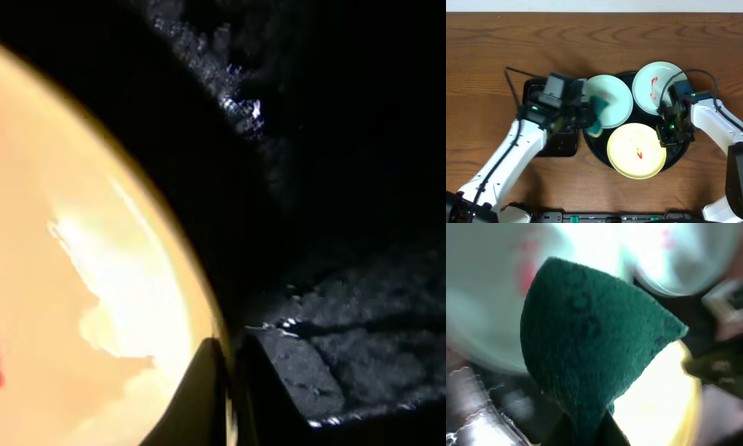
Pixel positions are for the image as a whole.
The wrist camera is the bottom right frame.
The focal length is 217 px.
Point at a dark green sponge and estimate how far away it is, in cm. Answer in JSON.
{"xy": [590, 337], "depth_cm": 7.8}
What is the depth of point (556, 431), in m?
0.071
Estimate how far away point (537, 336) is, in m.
0.085
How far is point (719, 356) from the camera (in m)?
0.225
